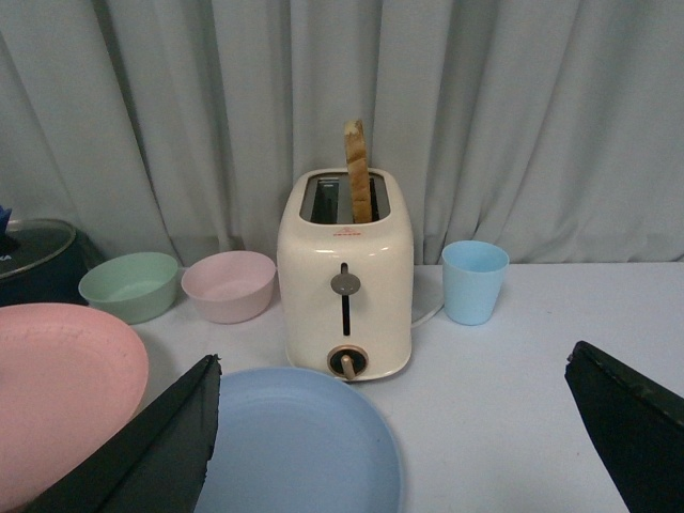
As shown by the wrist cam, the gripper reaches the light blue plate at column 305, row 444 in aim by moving down.
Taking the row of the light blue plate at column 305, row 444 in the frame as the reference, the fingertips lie above it.
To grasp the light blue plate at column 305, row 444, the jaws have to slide left.
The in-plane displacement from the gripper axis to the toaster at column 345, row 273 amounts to 0.006 m left and 0.117 m down.
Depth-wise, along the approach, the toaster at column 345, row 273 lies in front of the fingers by 0.228 m.
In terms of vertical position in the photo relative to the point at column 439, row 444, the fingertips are further up.
